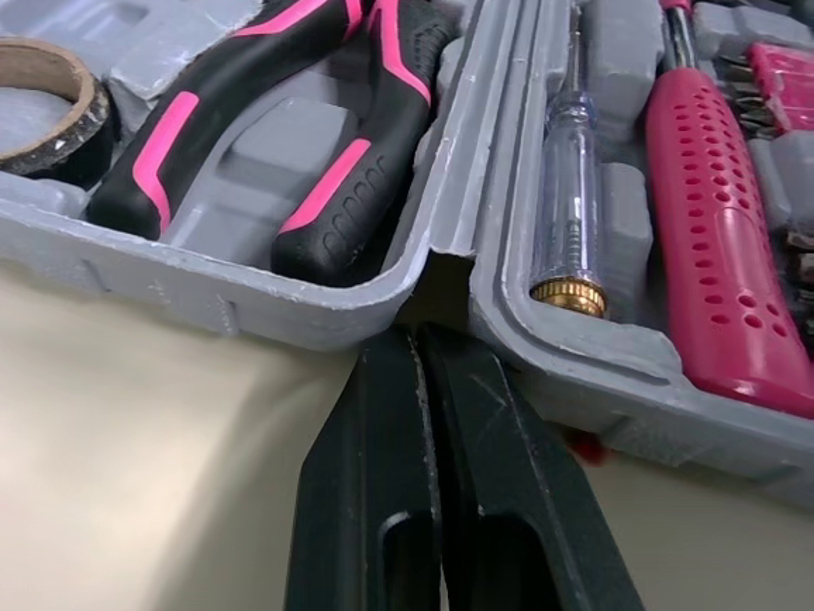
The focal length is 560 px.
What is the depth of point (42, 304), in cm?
9.9
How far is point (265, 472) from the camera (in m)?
0.087
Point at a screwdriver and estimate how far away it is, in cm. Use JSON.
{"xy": [734, 335], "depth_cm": 8.8}
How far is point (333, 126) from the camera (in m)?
0.123
